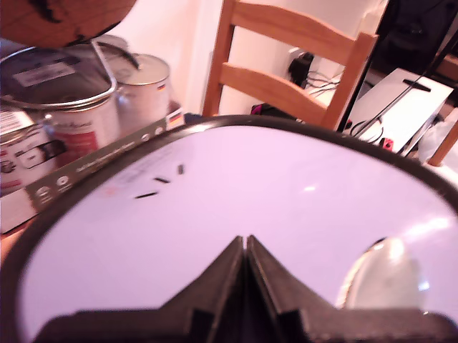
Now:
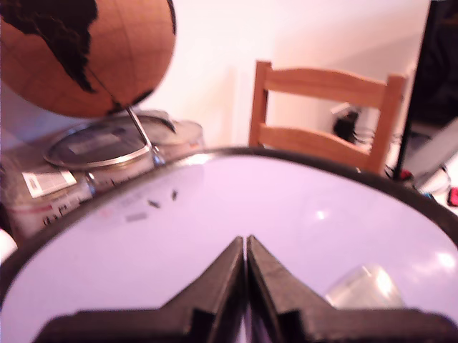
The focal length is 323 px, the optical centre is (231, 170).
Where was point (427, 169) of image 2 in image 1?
[366, 118]
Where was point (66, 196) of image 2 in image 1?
[23, 140]
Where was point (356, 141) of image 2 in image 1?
[308, 85]
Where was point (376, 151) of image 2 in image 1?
[336, 107]
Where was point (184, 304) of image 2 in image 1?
on the gripper
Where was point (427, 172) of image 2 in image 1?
[365, 120]
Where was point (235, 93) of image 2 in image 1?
[198, 22]
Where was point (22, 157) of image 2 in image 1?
out of view
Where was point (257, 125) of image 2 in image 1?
[220, 63]
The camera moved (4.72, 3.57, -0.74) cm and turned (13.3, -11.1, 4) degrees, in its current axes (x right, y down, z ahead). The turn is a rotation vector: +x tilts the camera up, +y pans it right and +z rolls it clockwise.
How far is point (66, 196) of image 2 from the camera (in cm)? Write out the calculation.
Same point in image 1: (23, 140)
Lens distortion: small
Corrected for the turn = (23, 140) rotated by (-13.3, 11.1, -4) degrees = (102, 226)
Parallax in x = 102 - 66 = 36 px
Pixels from centre = 102 - 231 = -129 px
Depth = (focal length * move right - pixels from centre * move ahead) / parallax = (323 * 4.72 - (-129) * (-0.74)) / 36 = (1524.56 - 95.46) / 36 = 1429.1 / 36 = 39.7 cm
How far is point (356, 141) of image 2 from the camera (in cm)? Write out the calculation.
Same point in image 1: (308, 85)
Lens distortion: small
Corrected for the turn = (308, 85) rotated by (-13.3, 11.1, -4) degrees = (370, 152)
Parallax in x = 370 - 356 = 14 px
Pixels from centre = 370 - 231 = 139 px
Depth = (focal length * move right - pixels from centre * move ahead) / parallax = (323 * 4.72 - 139 * (-0.74)) / 14 = (1524.56 - (-102.86)) / 14 = 1627.42 / 14 = 116.2 cm
